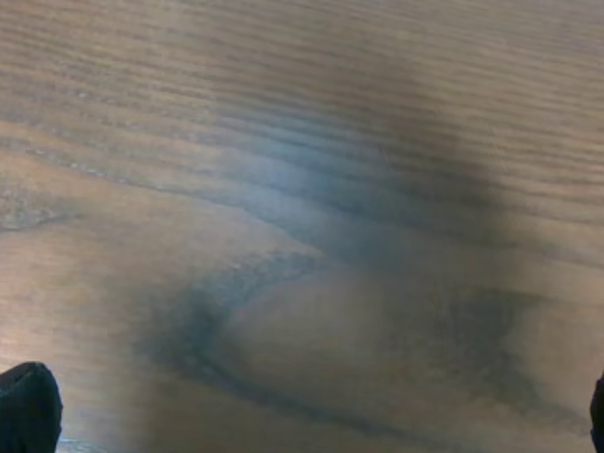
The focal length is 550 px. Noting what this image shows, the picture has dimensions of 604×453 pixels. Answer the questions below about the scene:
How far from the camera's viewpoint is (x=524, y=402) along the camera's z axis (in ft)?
0.59

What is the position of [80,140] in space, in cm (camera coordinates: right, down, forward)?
(-7.4, -2.9, 18.6)

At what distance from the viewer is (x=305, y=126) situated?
0.20 m

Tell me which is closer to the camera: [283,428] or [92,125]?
[283,428]

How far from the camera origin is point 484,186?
20.6 centimetres

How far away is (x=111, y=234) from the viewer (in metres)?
0.18

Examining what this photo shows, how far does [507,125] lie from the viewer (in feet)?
0.71

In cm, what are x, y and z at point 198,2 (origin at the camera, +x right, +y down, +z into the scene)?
(-4.0, -8.7, 21.3)

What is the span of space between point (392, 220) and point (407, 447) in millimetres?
74

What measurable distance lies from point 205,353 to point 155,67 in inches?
4.08

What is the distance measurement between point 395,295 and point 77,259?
10.2 cm

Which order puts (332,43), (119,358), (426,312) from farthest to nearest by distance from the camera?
(332,43)
(426,312)
(119,358)

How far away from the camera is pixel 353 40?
0.22 m

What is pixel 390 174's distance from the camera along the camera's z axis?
0.20m

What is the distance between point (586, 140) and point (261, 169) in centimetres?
13.5

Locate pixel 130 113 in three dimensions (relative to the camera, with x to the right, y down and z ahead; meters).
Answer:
(-0.059, -0.039, 0.192)

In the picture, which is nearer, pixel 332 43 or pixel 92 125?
pixel 92 125

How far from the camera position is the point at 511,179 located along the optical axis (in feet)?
0.68

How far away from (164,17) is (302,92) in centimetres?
6.0

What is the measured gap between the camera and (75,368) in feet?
0.53

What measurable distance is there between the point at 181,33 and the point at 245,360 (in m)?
0.12

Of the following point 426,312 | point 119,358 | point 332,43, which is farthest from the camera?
point 332,43

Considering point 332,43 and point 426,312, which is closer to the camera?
point 426,312
